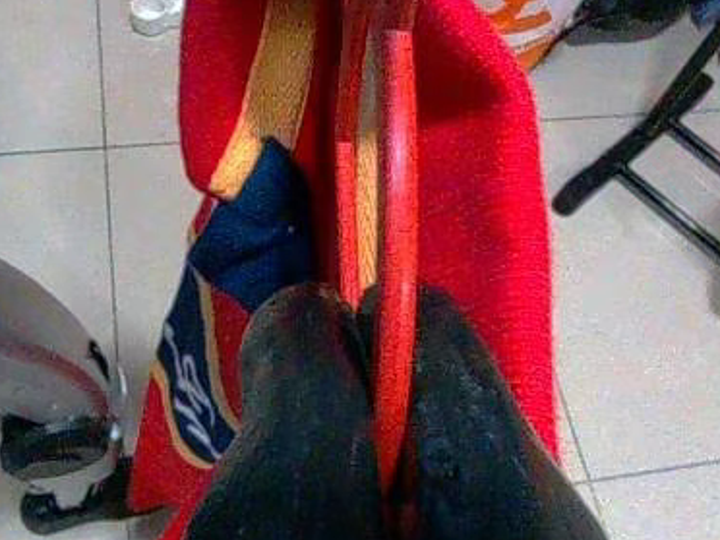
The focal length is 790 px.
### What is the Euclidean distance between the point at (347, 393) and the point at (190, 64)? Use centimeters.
Approximately 10.4cm

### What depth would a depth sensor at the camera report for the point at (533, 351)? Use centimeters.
Approximately 11.4cm

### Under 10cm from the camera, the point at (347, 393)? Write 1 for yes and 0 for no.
1

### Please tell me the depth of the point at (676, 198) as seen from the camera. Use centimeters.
Approximately 113.4cm

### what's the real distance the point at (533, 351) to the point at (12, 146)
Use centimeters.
Approximately 107.5cm

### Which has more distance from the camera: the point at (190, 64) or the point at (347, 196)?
The point at (190, 64)

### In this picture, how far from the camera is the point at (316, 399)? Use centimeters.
Approximately 6.7cm

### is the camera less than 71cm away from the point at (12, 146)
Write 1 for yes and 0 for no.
0

